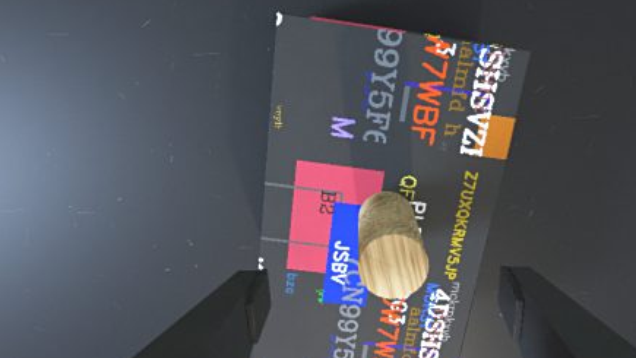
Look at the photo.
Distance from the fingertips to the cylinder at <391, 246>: 0.014 meters.
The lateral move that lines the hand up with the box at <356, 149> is 0.011 meters left.
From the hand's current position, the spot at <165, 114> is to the left.
